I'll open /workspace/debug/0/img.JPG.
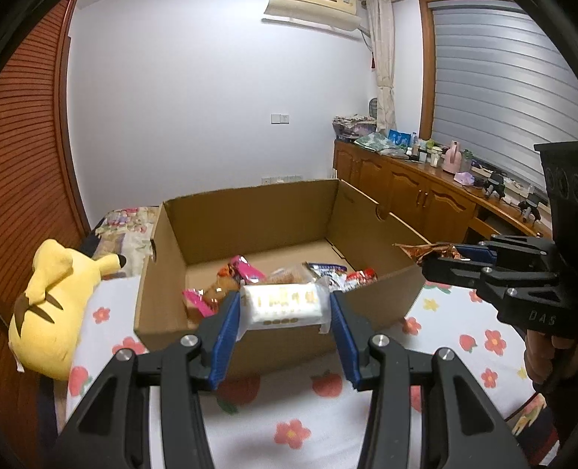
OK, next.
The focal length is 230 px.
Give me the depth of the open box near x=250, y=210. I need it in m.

0.37

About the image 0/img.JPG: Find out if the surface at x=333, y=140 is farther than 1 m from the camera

Yep.

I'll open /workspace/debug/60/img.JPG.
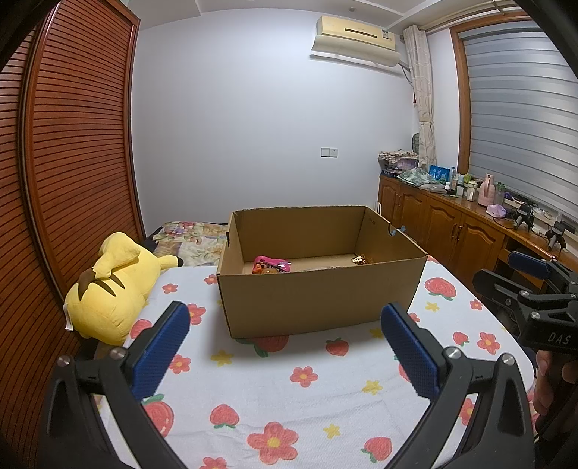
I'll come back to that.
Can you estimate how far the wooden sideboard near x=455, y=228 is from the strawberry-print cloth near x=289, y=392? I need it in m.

1.59

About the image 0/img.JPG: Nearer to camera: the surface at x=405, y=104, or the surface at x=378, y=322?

surface at x=378, y=322

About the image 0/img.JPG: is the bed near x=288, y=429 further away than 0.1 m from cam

Yep.

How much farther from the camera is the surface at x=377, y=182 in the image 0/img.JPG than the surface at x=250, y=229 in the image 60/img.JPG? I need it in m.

1.27

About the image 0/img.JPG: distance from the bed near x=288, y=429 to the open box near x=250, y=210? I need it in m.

0.32

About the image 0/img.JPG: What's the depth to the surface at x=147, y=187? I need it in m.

1.75

